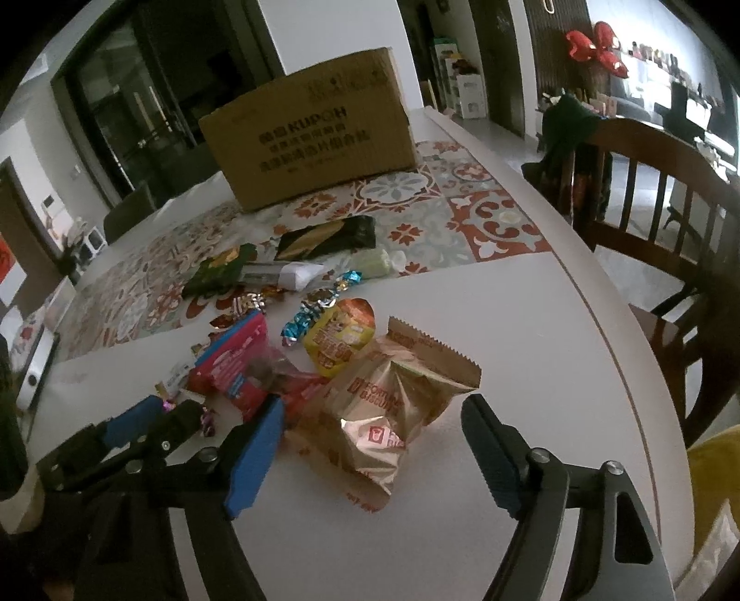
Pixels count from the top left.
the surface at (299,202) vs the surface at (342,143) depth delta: 1.8 in
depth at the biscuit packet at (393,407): 4.2 in
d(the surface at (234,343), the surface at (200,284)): 4.5 in
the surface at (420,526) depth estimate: 3.9 in
